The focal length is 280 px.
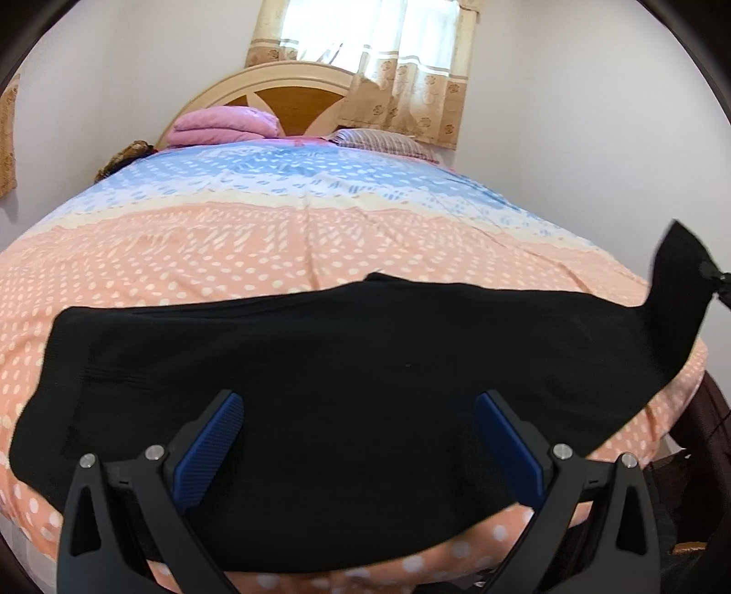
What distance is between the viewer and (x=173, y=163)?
662 millimetres

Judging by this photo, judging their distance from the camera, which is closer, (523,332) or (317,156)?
(523,332)

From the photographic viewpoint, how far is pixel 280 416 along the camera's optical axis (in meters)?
0.12

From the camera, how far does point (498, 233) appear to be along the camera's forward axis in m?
0.46

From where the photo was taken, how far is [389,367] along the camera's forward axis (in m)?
0.15

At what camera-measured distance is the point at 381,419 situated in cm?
13.1

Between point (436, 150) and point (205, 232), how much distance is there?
1.96m

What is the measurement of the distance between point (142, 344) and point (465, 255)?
1.065 ft

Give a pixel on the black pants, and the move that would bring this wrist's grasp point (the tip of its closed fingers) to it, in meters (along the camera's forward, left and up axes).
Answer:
(347, 379), offset (0.013, 0.004, -0.001)

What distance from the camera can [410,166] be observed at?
39.82 inches

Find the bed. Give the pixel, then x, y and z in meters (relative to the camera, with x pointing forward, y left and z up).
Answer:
[293, 247], at (0.283, 0.067, 0.068)

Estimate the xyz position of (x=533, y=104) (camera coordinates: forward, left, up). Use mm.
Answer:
(1284, -1278, 1500)

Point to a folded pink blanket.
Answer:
(224, 126)

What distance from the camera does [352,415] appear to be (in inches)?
5.11

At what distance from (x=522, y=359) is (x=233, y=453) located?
18.5 centimetres

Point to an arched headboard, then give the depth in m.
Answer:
[293, 94], 1.300 m

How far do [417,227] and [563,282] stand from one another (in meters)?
0.22

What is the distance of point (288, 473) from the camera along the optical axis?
10.4 centimetres

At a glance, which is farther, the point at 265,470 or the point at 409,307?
the point at 409,307

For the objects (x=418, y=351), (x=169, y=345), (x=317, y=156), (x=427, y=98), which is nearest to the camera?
(x=169, y=345)

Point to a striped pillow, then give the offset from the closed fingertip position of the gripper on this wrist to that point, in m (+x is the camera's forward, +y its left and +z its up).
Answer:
[384,142], offset (1.231, -0.156, 0.990)

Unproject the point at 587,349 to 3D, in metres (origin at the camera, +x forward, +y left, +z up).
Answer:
(0.189, -0.210, -0.034)
